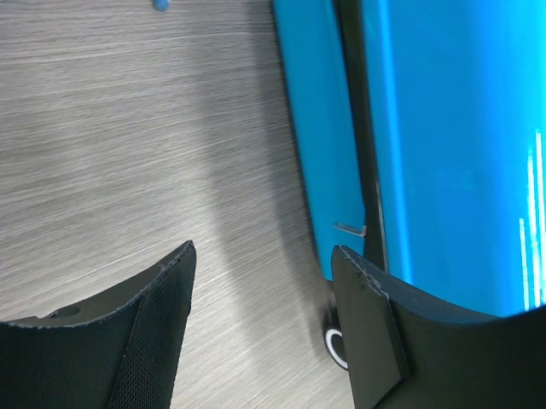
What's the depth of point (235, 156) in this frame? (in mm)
329 millimeters
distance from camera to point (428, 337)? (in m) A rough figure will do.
0.06 meters
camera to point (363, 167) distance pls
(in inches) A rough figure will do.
10 inches
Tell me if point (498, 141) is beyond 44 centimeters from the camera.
no
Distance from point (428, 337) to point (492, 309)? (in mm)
190 millimeters
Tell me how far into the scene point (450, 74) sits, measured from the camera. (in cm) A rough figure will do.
20 centimeters
